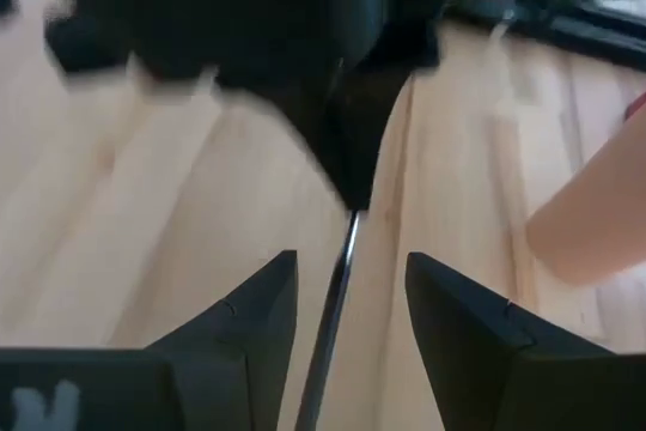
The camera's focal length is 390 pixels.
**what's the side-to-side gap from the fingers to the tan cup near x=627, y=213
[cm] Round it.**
right: 15

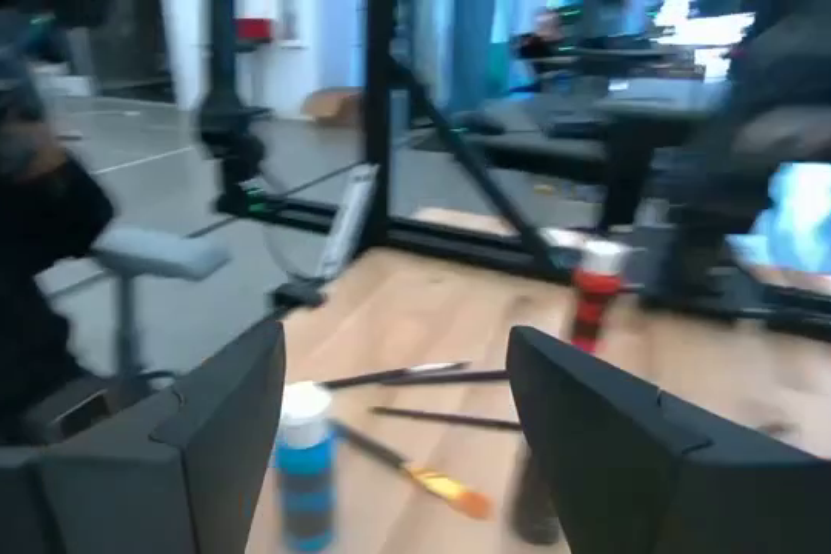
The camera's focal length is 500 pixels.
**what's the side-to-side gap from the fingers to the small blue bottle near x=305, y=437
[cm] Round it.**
left: 4

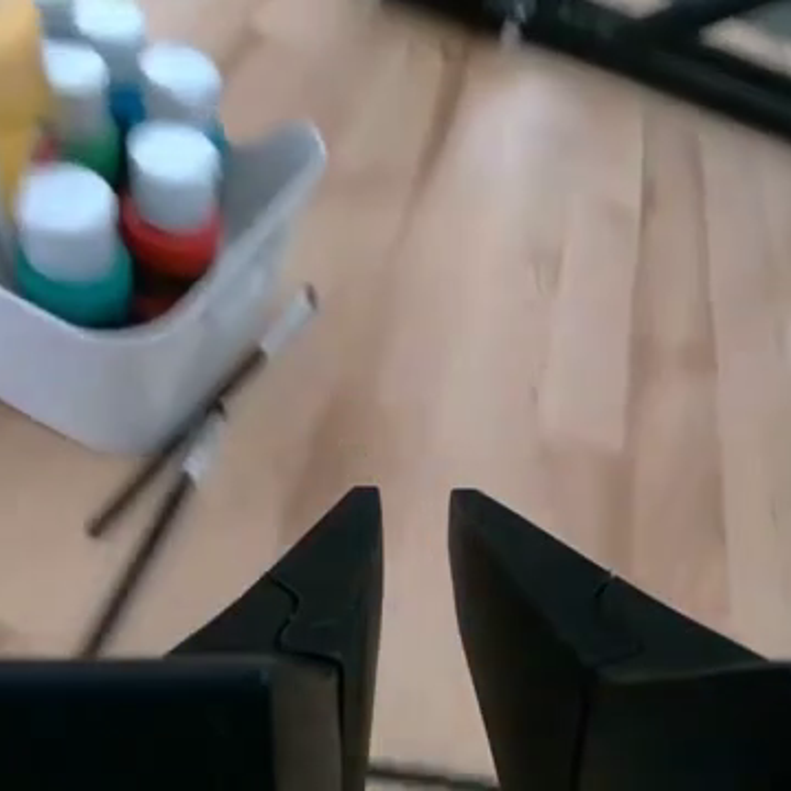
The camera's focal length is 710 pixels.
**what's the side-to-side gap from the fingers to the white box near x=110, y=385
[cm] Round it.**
left: 9

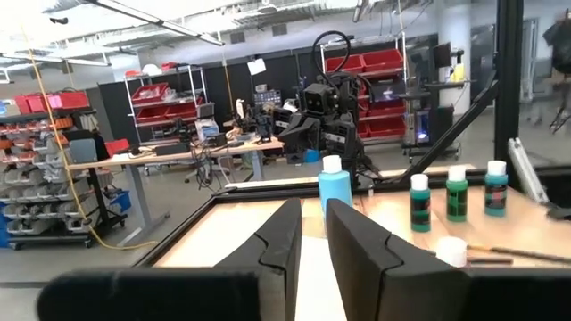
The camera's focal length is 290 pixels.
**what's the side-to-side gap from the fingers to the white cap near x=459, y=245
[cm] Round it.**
right: 20

